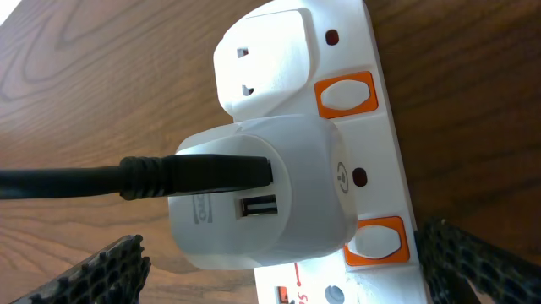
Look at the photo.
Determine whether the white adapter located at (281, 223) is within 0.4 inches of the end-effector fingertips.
no
